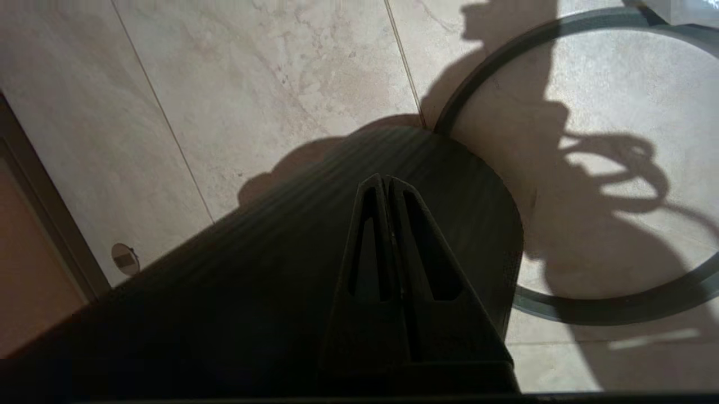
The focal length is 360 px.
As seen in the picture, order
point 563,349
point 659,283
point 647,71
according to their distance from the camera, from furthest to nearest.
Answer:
point 563,349
point 659,283
point 647,71

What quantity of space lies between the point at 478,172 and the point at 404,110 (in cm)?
9.9

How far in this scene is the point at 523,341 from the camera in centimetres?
36.0

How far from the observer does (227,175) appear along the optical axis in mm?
440

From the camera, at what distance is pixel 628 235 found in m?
0.292

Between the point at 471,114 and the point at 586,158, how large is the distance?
9.7cm

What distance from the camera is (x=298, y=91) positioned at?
0.365 metres

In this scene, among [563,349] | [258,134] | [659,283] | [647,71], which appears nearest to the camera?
[647,71]

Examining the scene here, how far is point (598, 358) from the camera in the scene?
1.102 ft

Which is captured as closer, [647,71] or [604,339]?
[647,71]

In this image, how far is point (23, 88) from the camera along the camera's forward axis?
0.521 meters

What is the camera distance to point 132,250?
56.7 cm

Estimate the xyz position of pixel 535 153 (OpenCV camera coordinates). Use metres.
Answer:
(0.146, -0.042, 0.300)

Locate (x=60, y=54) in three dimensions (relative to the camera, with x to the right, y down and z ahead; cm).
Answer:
(-38.6, -19.3, 46.9)

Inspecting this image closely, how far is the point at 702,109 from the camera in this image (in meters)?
0.249

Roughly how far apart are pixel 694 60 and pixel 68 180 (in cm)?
75.4

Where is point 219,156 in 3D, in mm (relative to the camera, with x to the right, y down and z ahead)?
(-166, -56, 434)

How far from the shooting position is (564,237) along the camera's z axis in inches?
12.28

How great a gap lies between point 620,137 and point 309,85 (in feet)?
0.889

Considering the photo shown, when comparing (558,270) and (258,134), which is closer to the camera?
(558,270)

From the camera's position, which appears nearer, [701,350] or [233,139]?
[701,350]

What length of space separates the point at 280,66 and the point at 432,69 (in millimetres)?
153

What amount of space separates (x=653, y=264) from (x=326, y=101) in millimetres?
317
